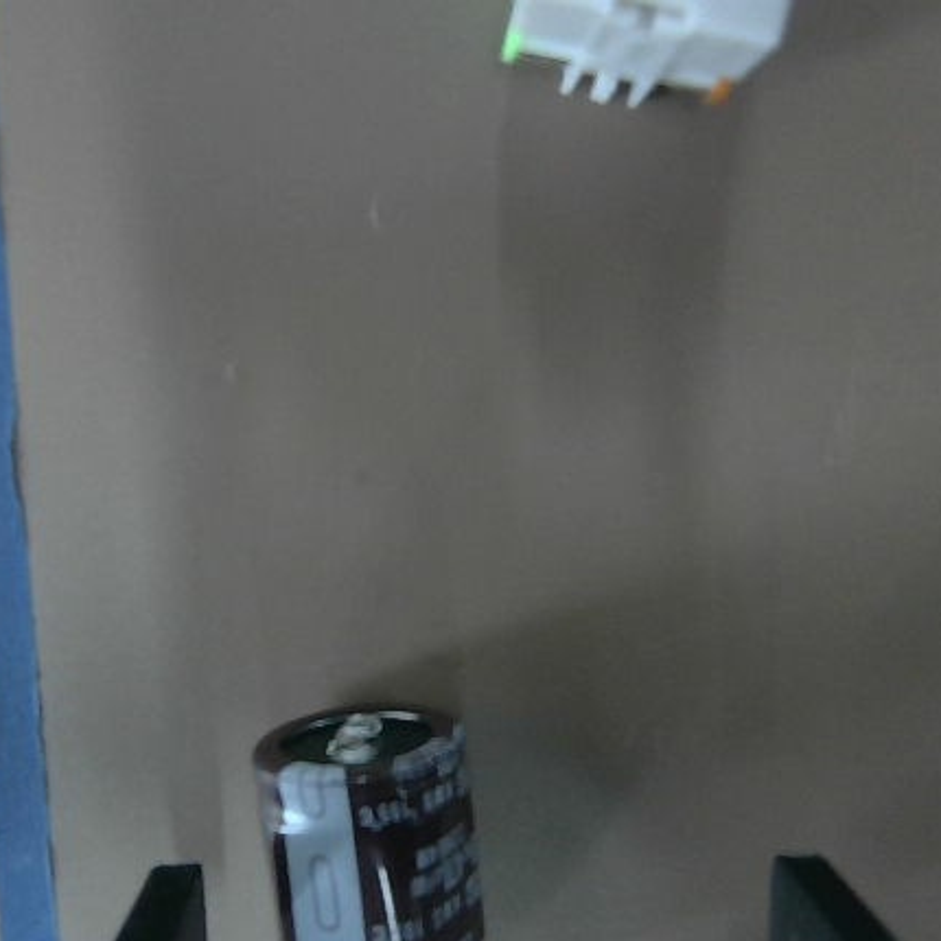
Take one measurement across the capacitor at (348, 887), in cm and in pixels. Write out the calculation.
True size ≈ 2.8 cm
Opposite edges: (278, 896), (477, 871)
Size in the image = √((477 − 278)² + (896 − 871)²) = 201 px
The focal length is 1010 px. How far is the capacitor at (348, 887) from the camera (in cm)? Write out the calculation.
Distance = focal length × true size / size in the image = 1010 × 2.8 / 201 = 14.1 cm
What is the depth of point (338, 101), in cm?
14.7
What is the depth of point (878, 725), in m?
0.16
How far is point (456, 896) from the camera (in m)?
0.14
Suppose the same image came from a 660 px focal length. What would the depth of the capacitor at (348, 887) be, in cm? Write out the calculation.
Distance = focal length × true size / size in the image = 660 × 2.8 / 201 = 9.2 cm
